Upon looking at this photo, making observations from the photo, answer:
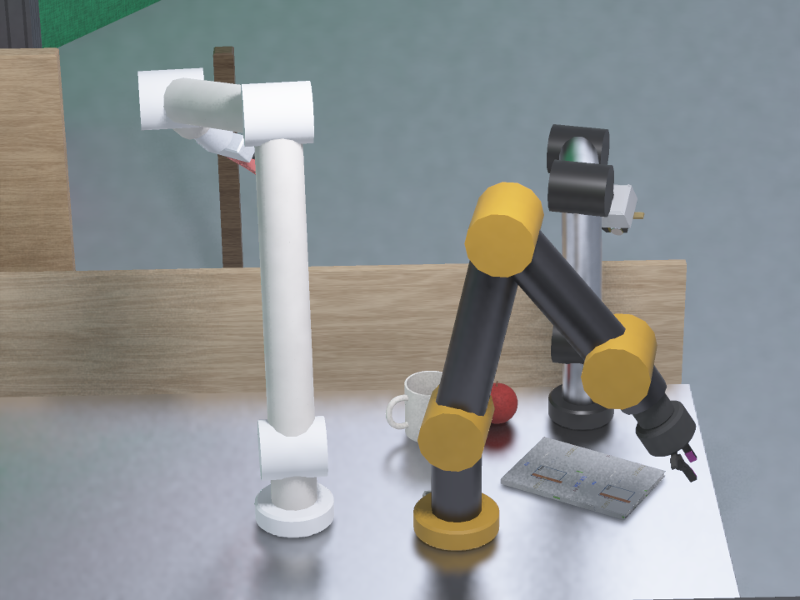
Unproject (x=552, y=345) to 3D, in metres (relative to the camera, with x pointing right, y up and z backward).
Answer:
(0.242, -0.072, -4.178)

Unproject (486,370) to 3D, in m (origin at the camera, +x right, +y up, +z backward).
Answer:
(0.125, -0.102, -3.801)

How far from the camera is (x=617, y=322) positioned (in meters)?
3.740

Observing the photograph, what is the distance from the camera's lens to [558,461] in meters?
4.123

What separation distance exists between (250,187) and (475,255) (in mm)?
3117

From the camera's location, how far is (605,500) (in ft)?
13.187

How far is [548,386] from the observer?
4.549 m

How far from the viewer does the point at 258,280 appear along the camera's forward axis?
14.572 ft

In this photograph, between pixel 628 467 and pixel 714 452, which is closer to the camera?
pixel 628 467

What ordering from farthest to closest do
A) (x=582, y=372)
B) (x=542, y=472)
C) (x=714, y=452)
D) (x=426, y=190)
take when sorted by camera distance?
1. (x=426, y=190)
2. (x=714, y=452)
3. (x=542, y=472)
4. (x=582, y=372)

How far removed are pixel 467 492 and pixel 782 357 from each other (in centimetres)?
218.3

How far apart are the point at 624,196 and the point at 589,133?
0.170 meters

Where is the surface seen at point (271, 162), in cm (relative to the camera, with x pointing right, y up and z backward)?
(-18.6, 19.9, -378.9)

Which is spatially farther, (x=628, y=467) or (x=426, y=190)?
(x=426, y=190)

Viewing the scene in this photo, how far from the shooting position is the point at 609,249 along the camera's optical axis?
21.082 ft

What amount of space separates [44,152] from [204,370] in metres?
0.558

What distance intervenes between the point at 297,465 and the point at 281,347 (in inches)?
7.14

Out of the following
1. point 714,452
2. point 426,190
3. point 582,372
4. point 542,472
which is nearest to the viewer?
point 582,372

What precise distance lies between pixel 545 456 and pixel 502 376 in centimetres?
42.1

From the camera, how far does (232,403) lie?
431.2cm

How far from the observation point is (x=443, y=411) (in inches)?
150.55

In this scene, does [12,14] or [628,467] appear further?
[12,14]

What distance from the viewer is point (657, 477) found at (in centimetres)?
407.8
